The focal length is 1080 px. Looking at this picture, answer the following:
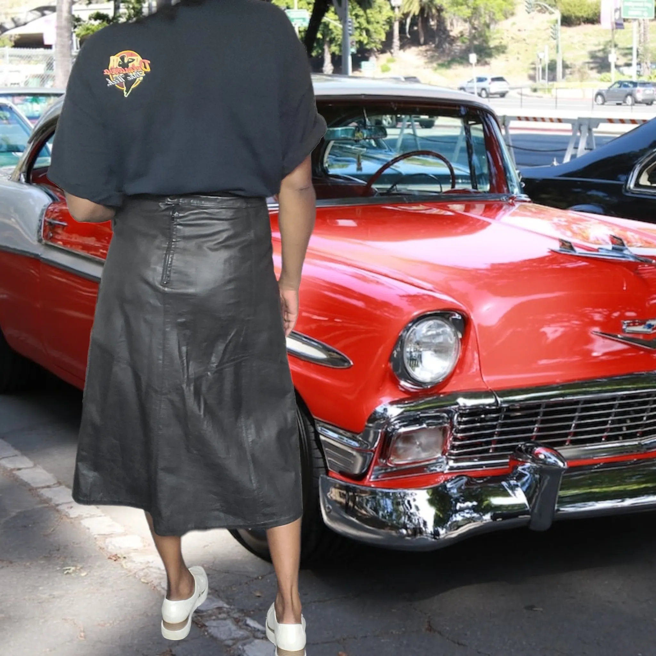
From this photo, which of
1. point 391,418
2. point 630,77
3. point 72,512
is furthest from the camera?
point 630,77

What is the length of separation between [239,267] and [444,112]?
7.46ft

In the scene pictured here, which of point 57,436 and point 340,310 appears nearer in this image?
point 340,310

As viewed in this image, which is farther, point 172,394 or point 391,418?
point 391,418

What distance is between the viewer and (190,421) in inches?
95.3

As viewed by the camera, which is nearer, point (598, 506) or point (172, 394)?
point (172, 394)

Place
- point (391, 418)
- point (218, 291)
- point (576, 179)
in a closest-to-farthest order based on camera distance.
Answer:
point (218, 291) → point (391, 418) → point (576, 179)

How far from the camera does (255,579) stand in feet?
10.7

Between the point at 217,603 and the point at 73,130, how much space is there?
4.76ft

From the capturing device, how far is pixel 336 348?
2.98 meters

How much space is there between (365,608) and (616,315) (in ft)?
3.61

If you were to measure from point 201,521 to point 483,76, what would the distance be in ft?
193

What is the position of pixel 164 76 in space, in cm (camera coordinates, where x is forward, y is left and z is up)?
(228, 35, 53)

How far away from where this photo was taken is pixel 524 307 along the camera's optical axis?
9.83 feet

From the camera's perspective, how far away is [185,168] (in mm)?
2297

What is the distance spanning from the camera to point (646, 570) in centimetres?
334

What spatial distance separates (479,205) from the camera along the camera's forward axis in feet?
13.8

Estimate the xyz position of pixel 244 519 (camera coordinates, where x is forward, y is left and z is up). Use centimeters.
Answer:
(248, 19, -44)

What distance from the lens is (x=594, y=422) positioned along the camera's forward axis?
3.10 meters

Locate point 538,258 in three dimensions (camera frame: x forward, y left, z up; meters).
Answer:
(3.28, -0.64, 0.21)

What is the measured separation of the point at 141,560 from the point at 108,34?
1.76 metres

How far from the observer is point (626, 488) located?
3020 mm

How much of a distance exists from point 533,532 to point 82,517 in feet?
5.13
